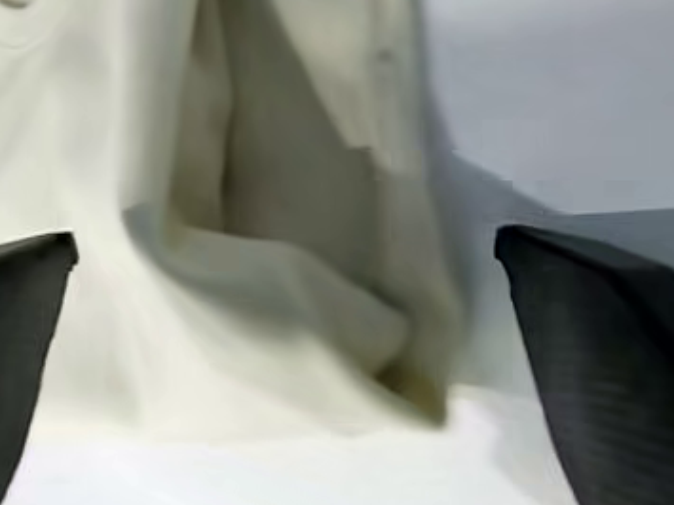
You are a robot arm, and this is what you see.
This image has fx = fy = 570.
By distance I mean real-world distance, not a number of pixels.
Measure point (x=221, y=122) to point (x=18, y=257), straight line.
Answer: Approx. 6.3 cm.
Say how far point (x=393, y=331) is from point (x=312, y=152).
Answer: Approx. 4.3 cm.
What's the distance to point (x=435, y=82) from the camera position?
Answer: Approx. 11.8 cm.
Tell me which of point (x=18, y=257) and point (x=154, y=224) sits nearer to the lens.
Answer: Point (x=18, y=257).
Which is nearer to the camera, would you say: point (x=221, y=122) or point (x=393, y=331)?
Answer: Point (x=393, y=331).
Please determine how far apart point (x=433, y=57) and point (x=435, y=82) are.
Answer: Approx. 0.6 cm.
